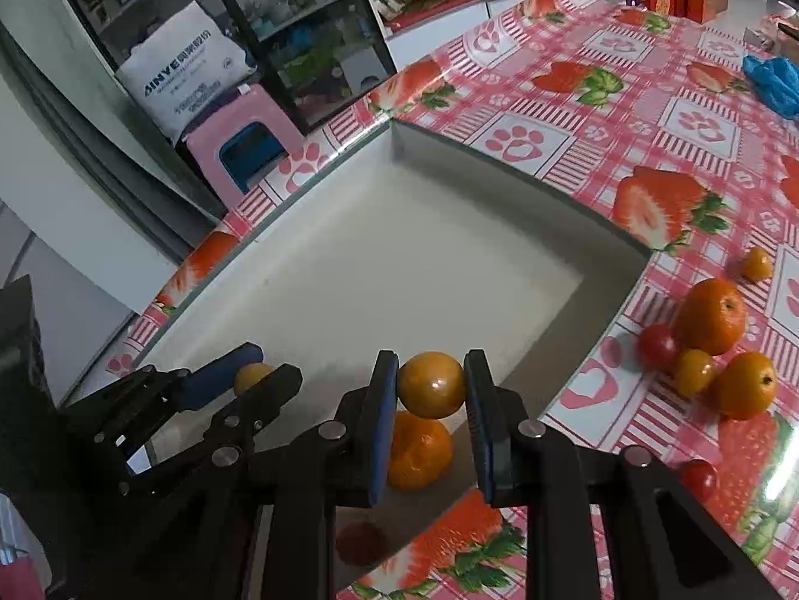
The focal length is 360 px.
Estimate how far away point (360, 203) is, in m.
0.265
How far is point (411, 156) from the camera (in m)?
0.278
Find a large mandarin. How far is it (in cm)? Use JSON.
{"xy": [713, 315], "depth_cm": 12.8}
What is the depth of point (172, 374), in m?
0.148
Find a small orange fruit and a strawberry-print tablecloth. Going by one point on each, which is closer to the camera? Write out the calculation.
Small orange fruit: pixel (432, 385), depth ~ 10.4 cm
Strawberry-print tablecloth: pixel (698, 126), depth ~ 22.6 cm
Depths: 10.4 < 22.6
Closer: small orange fruit
